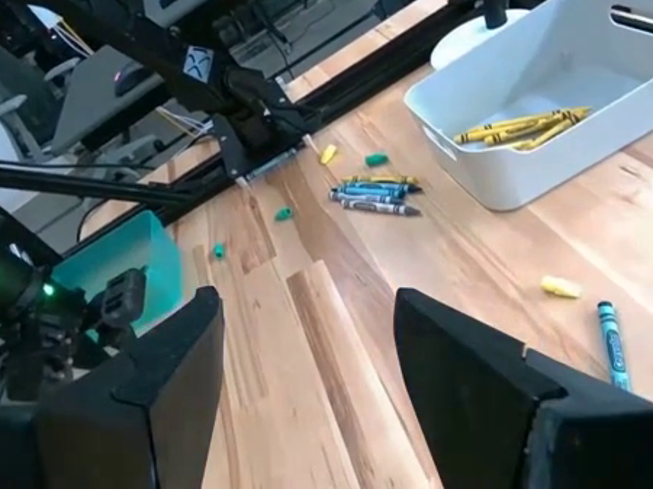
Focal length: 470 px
Input: Would swinging the camera right bring the blue crayon at (605, 308) closer to the middle of the image?
Output: yes
Input: When the gripper slides sideways to push the blue crayon at (605, 308), which side of the gripper trails, left or right, from the camera's view?
Output: left
